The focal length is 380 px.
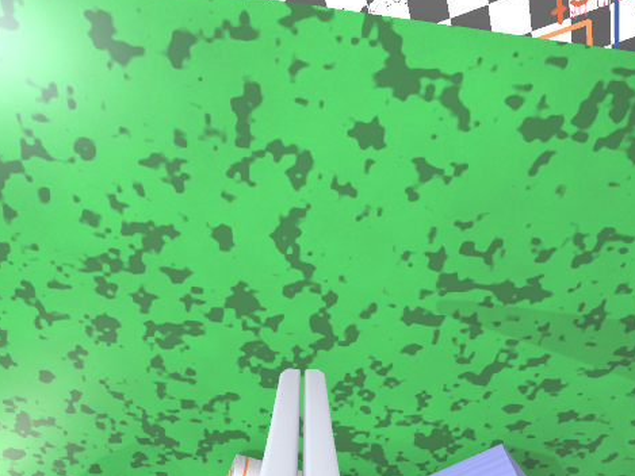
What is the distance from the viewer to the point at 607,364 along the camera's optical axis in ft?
0.53

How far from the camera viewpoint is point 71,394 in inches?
6.68

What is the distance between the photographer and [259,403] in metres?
0.17

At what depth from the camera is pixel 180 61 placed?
0.12 metres

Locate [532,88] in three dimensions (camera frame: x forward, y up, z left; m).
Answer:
(0.119, 0.046, -0.066)

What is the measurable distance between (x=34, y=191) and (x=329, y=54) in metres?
0.11

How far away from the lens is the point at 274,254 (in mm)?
142

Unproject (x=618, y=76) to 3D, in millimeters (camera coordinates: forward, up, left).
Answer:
(117, 49, -91)

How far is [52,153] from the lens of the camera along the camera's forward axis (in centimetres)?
12.7

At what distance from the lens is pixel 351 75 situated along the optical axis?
11.7 cm

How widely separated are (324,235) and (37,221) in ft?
0.34

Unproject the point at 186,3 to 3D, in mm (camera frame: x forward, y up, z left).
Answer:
(110, 67, 37)

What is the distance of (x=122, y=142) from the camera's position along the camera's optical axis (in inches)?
4.95

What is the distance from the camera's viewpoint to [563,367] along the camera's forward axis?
0.16 metres

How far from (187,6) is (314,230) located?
3.07 inches
